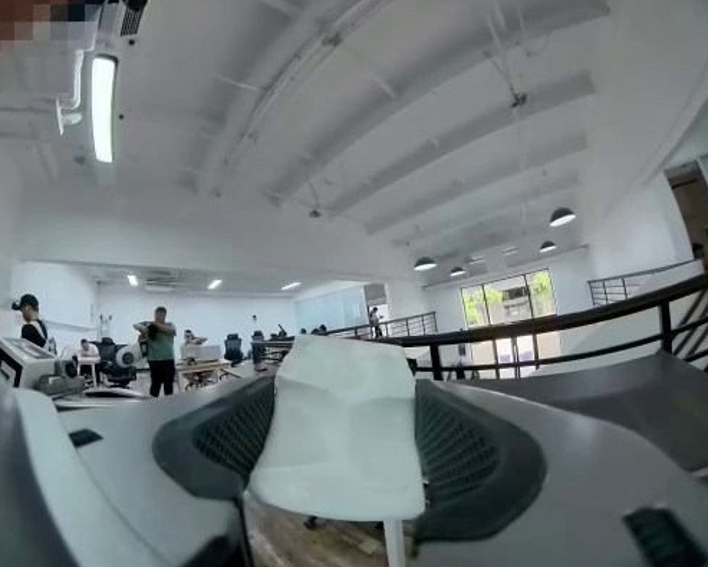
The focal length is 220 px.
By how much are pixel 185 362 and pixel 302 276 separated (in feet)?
9.10

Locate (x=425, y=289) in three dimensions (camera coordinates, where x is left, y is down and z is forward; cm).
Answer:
(-258.7, 21.4, 765.0)

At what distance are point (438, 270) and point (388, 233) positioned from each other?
233.8cm

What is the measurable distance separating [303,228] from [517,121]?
14.819 feet

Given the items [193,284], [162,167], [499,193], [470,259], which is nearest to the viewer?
[162,167]

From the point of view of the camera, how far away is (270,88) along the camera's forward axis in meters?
1.65

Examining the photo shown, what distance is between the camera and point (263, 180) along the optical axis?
3512mm

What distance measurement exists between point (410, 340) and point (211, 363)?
3099 millimetres

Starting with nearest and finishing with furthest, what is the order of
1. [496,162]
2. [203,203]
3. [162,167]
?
[162,167]
[203,203]
[496,162]

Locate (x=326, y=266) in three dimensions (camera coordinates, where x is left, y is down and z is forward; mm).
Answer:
(624, -393, 4922)

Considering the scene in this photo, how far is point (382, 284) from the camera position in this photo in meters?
6.48

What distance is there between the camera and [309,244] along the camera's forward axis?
4.69 m

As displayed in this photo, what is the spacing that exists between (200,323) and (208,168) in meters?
5.31

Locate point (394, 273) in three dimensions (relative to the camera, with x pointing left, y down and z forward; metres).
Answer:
(-1.261, -0.312, 6.752)

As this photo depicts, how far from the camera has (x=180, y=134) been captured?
6.562 ft

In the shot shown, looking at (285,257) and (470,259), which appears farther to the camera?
(470,259)

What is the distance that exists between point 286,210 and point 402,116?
2.89 meters

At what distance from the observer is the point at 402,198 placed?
505.5cm

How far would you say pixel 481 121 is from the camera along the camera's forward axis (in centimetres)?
277.1

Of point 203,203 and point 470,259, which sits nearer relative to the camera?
point 203,203

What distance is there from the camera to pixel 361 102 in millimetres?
2338

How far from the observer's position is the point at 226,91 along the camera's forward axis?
66.18 inches

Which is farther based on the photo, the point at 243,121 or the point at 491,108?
the point at 491,108
